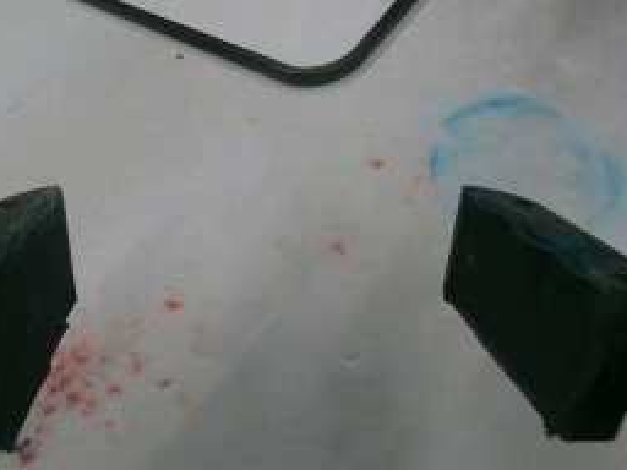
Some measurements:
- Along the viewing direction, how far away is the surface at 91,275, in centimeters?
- About 14.1 cm from the camera.
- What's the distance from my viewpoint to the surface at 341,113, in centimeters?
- About 16.5 cm from the camera.
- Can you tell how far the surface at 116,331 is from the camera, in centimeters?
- The surface at 116,331 sits about 13.1 cm away.
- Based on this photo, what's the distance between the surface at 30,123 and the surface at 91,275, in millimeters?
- Looks like 71 mm.
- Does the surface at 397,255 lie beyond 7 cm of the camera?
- Yes.
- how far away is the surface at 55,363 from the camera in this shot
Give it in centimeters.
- The surface at 55,363 sits about 12.7 cm away.
